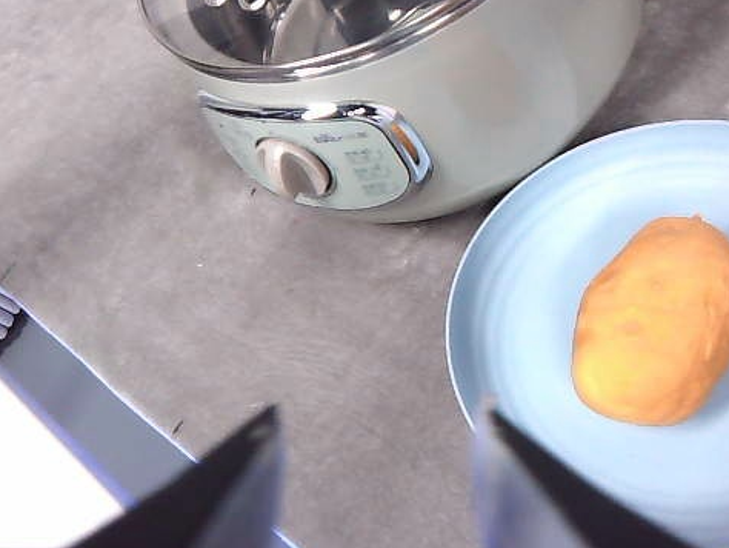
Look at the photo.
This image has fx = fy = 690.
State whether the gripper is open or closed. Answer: The gripper is open, with a clear gap between its two jaws.
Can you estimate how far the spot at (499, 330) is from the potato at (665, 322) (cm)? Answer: 9.3
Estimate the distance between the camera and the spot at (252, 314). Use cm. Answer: 41.4
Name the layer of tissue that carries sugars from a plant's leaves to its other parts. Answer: Phloem
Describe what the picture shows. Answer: A gripper's two dark jaws reach over a grey surface holding a pale green cooking appliance with a dial, a blue plate with an orange-brown potato-like item on it, and part of a grey and white object at the left.
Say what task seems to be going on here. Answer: Possibly moving food between a plate and a cooker
